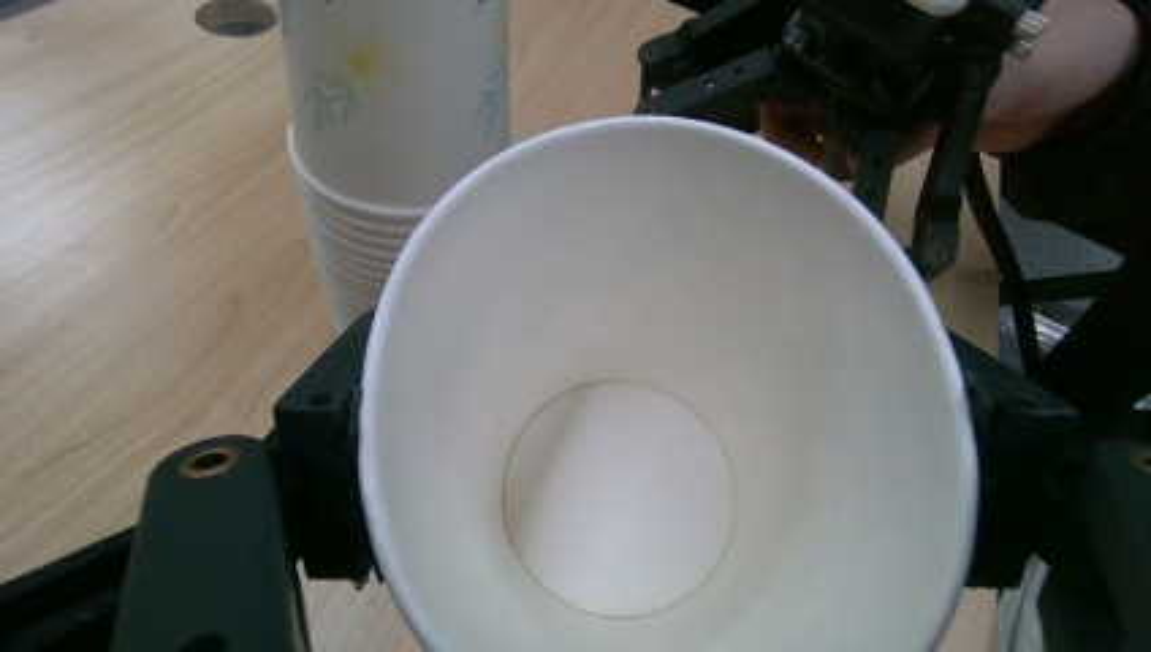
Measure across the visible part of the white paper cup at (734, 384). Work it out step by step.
Physical size ≈ 7.0 cm
Edge pixels: (365, 384), (959, 384)
Size in pixels = 959 - 365 = 594 px
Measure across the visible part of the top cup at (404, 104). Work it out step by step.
Physical size ≈ 5.8 cm
Edge pixels: (291, 104), (506, 104)
Size in pixels = 506 - 291 = 215 px
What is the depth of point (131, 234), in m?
0.272
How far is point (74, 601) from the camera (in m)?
0.059
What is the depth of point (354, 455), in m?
0.071
